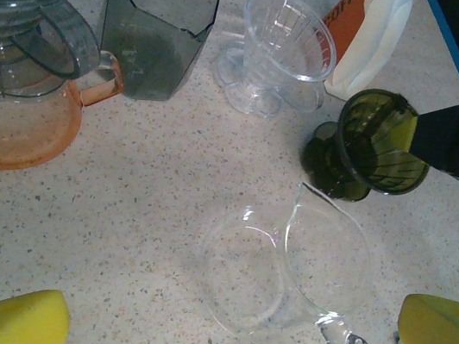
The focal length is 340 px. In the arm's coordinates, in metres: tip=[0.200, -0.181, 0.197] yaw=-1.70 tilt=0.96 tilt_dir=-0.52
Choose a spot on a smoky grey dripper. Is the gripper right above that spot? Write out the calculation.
Smoky grey dripper: at (29, 34)
Where the gripper would land: (112, 319)
Gap right in the image ≈ -0.078 m
Gap up in the image ≈ 0.130 m
Image right, in the arm's axes = (cos(yaw), sin(yaw)) = (cos(-1.70), sin(-1.70)) = (-0.129, -0.992)
Image up, in the arm's axes = (-sin(yaw), cos(yaw)) = (0.992, -0.129)
Move = gap right × image right + gap up × image up = -0.078 × (-0.129, -0.992) + 0.130 × (0.992, -0.129) = (0.139, 0.061) m
Goal = tip + move = (0.200, -0.181) + (0.139, 0.061) = (0.339, -0.120) m
Length of the move = √(0.139² + 0.061²) = 0.152 m
Lined up (within 0.02 m)? 0.152 ≥ 0.02, so no
